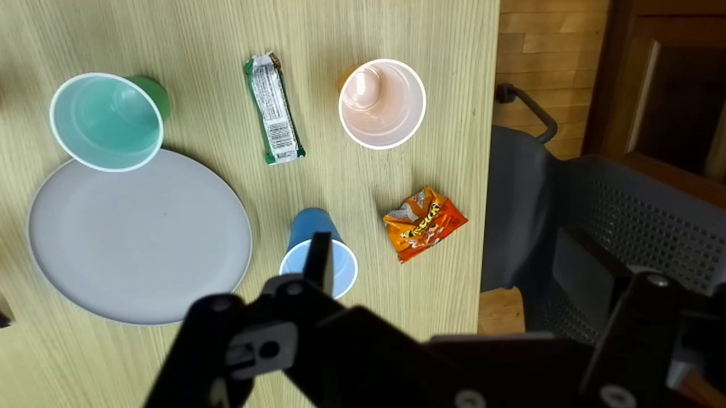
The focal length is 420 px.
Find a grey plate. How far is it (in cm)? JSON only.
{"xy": [142, 243], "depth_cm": 56.0}
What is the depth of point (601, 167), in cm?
79.9
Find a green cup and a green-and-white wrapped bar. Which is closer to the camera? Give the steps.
Green cup: at (108, 121), depth ≈ 44.9 cm
Green-and-white wrapped bar: at (273, 108), depth ≈ 50.2 cm
Comparison: 44.9 < 50.2
Closer: green cup
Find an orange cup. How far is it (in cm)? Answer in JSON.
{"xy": [391, 108], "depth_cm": 50.6}
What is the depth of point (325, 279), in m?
0.132
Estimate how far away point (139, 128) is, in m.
0.472
